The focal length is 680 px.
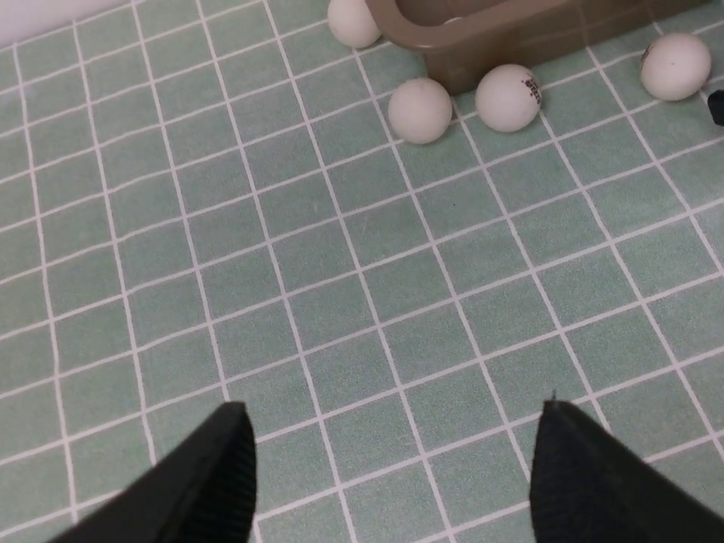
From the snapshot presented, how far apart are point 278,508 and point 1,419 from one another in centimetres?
17.5

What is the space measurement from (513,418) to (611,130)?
192mm

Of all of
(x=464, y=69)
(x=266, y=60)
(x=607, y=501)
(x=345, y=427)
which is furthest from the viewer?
(x=266, y=60)

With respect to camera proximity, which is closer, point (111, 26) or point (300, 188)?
point (300, 188)

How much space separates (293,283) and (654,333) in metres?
0.206

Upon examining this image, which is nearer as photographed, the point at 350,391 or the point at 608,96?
the point at 350,391

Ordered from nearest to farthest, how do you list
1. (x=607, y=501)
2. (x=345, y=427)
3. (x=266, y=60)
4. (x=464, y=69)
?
1. (x=607, y=501)
2. (x=345, y=427)
3. (x=464, y=69)
4. (x=266, y=60)

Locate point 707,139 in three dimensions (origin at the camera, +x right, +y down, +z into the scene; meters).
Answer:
(0.208, -0.079, 0.409)

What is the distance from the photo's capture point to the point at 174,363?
399 mm

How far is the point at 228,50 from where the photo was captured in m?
0.494

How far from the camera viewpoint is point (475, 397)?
36.6 cm

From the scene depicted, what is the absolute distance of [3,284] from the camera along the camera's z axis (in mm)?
439

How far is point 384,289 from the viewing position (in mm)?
399

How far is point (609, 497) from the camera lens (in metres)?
0.085

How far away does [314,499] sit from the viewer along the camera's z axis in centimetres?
35.6

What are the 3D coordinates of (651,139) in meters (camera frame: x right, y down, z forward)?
(0.177, -0.081, 0.414)

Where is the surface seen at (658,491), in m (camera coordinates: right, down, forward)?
(0.037, 0.028, 0.085)

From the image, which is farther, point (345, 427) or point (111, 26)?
point (111, 26)

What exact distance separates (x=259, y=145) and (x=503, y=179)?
0.532 feet

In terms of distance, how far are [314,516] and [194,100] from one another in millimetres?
292

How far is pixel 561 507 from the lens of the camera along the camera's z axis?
10.2 cm

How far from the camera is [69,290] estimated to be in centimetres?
43.0

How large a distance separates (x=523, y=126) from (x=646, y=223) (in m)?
0.093
